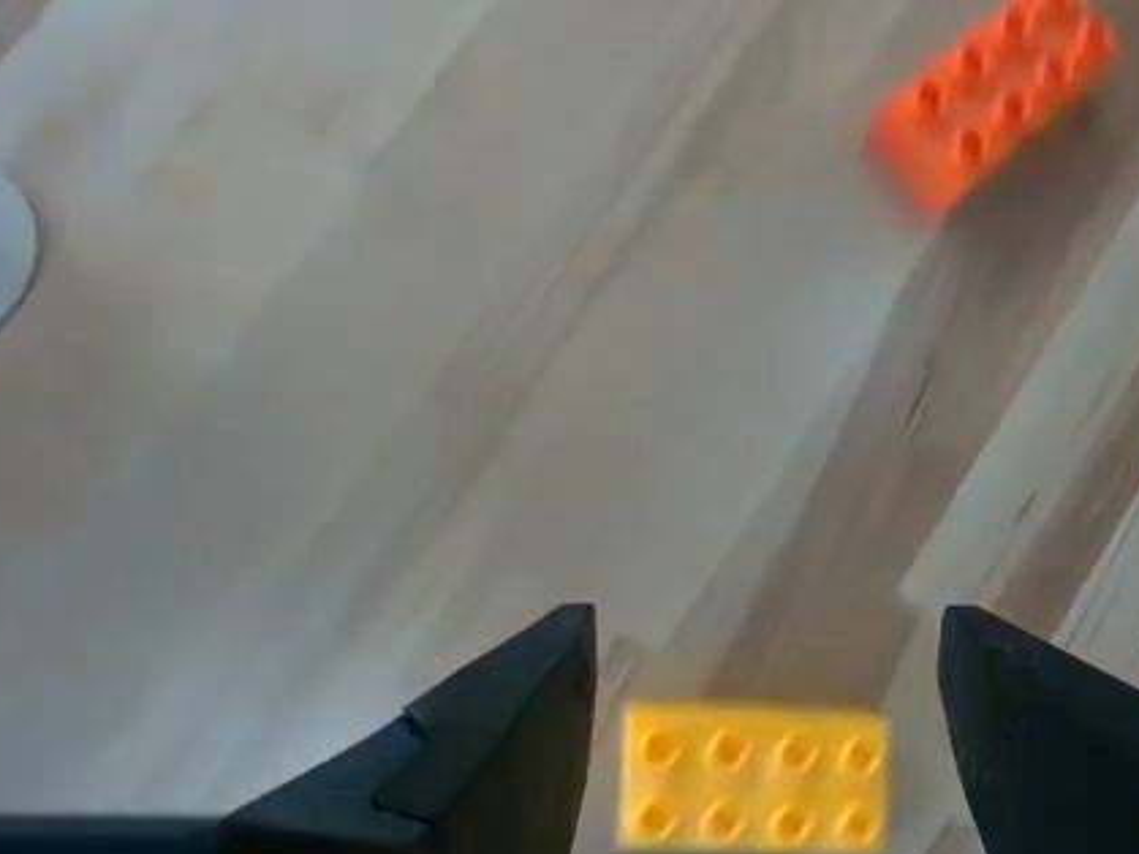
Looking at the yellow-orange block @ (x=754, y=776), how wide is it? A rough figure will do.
About 3 centimetres, judging by the image.

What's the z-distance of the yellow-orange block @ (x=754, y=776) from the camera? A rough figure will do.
Roughly 21 centimetres.

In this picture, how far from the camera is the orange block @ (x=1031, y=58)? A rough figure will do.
Maybe 23 centimetres.

